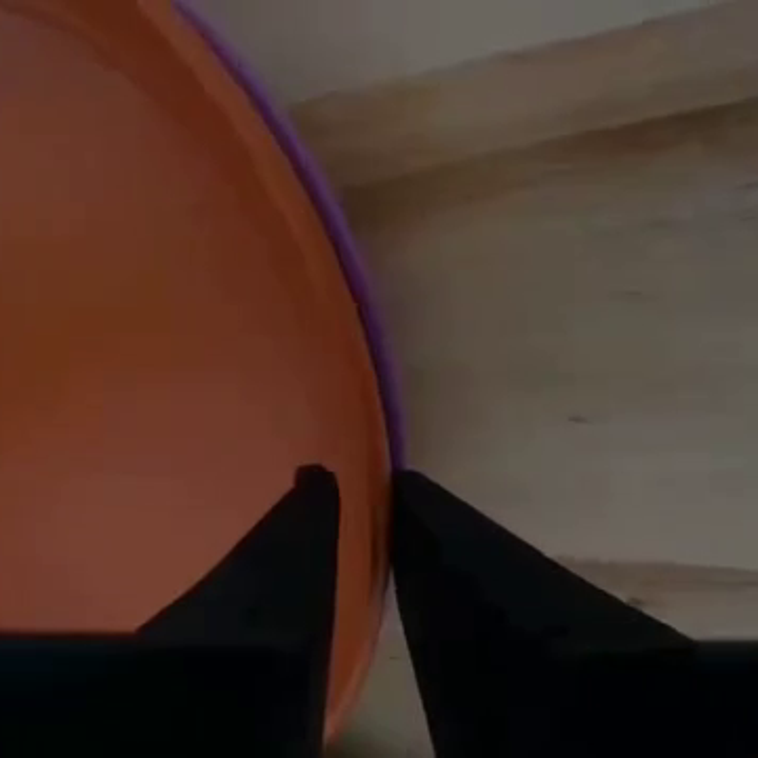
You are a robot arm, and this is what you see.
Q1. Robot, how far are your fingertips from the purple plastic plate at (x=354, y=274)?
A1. Approx. 0.04 meters

